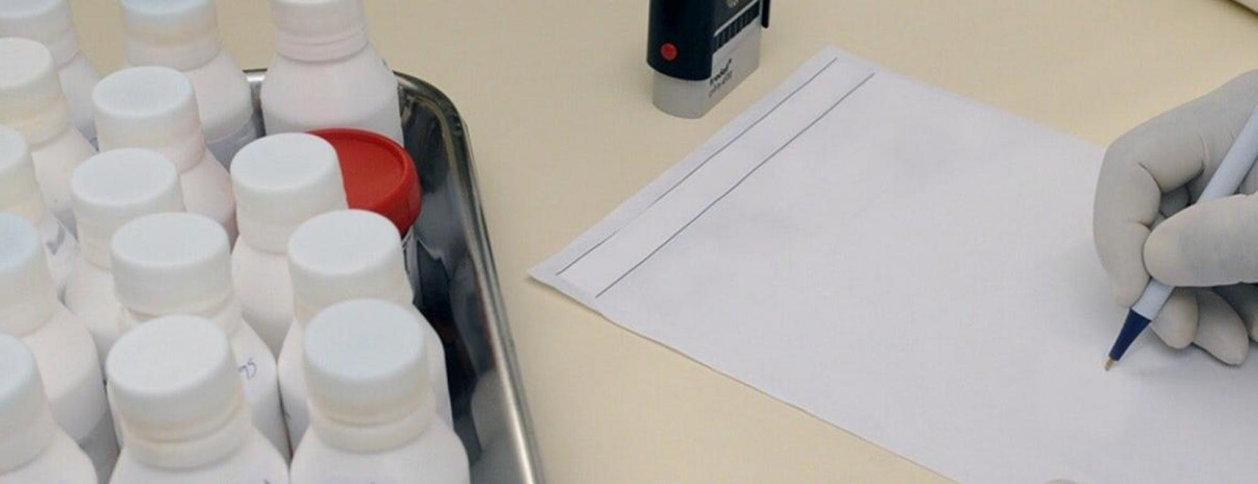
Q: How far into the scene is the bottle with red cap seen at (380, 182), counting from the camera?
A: 30.1 inches
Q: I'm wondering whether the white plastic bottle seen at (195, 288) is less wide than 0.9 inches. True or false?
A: false
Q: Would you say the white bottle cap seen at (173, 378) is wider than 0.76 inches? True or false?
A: true
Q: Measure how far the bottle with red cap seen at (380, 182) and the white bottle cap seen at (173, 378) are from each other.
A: 7.2 inches
